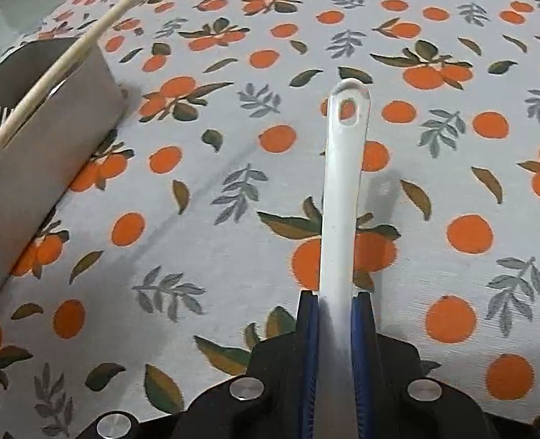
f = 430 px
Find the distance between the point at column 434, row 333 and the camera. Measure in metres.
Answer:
0.155 m, roughly.
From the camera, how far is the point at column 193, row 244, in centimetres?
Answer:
It's roughly 20.6 cm from the lens.
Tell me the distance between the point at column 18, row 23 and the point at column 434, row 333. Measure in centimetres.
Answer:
Just about 66.5 cm.
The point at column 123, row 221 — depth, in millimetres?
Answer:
225 mm from the camera.
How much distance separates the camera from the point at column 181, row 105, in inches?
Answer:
Approximately 10.7 in.
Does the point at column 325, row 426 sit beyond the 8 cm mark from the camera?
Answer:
yes
